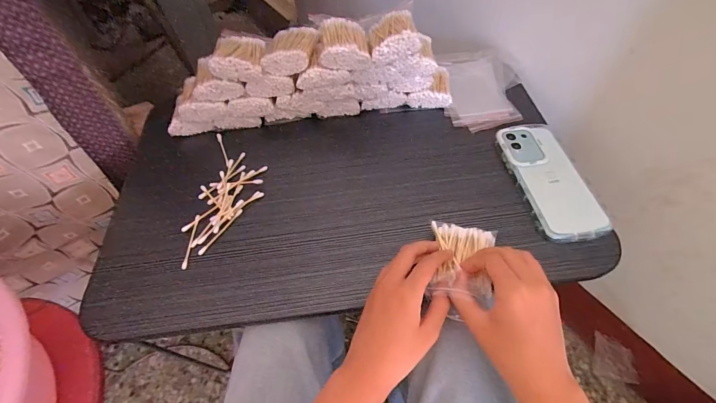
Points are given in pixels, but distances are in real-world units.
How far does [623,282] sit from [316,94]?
0.62 metres

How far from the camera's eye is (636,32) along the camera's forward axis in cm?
39.9

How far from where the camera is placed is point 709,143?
0.39 meters

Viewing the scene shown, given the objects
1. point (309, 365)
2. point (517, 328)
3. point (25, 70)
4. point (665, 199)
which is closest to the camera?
point (517, 328)

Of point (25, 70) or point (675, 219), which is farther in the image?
point (675, 219)

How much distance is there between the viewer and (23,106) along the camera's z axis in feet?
1.28

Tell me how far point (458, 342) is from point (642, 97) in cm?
38.4

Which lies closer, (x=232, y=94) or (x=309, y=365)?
(x=309, y=365)

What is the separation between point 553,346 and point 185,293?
0.36 metres

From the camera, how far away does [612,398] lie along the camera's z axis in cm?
70.1

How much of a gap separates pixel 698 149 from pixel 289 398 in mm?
541

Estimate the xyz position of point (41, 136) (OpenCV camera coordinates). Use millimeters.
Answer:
(-393, -81, 417)

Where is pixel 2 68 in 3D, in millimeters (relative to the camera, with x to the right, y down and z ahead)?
(-379, -141, 358)

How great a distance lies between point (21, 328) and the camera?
0.30m

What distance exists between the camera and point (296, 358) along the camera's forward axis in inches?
13.35

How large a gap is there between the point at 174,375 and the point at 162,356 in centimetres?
5.5

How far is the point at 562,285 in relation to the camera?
0.71 m

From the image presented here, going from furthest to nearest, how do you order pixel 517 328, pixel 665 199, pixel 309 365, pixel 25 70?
pixel 665 199 → pixel 25 70 → pixel 309 365 → pixel 517 328

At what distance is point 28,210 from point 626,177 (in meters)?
0.85

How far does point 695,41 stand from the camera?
35.4 cm

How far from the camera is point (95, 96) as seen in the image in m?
0.45

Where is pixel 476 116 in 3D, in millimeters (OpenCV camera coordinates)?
(168, -121, 477)

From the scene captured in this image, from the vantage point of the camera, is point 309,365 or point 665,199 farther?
point 665,199
